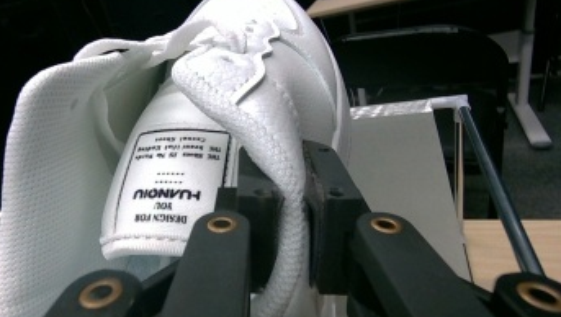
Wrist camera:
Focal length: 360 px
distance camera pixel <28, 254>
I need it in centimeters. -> Depth: 8.3 centimeters.
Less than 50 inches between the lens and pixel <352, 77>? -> Yes.
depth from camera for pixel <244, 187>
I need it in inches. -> It's roughly 3.2 inches from the lens.
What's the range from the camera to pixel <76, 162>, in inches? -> It's about 3.6 inches away.
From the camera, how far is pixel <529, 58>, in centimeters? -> It's about 163.0 centimeters away.
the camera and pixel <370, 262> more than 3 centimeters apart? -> Yes.
